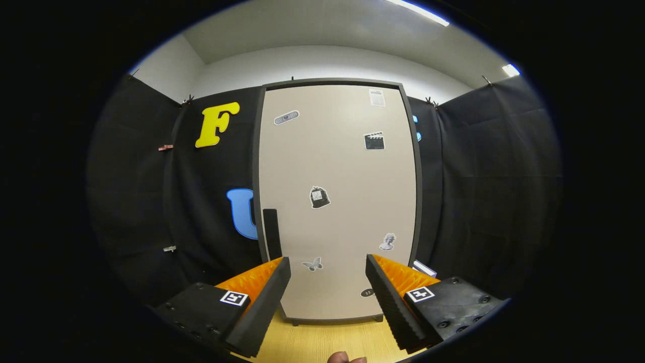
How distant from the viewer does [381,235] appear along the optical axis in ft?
1.111

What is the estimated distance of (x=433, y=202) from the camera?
92.4 cm

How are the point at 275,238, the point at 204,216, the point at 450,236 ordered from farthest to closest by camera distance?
the point at 450,236, the point at 204,216, the point at 275,238

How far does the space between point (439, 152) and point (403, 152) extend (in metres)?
0.852

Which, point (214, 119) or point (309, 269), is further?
point (214, 119)

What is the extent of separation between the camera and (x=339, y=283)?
33.9 cm

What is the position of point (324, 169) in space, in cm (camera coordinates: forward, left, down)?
(33.3, 0.5, -4.4)

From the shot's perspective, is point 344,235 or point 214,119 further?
point 214,119

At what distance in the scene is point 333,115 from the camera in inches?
13.04

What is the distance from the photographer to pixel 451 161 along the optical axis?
86.4cm

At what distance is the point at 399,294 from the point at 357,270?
0.306 metres

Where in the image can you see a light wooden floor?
(323, 340)

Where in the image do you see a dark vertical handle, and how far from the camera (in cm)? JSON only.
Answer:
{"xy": [272, 233], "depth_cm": 32.6}

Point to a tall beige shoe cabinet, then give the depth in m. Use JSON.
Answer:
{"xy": [337, 196], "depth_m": 0.335}

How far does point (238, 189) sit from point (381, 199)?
65.7 centimetres

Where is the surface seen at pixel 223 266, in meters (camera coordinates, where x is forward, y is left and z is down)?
(0.699, 0.587, 0.513)

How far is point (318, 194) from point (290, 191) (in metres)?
0.058

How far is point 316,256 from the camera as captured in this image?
336 mm

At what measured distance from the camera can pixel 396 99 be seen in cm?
33.3

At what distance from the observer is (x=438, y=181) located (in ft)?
3.029
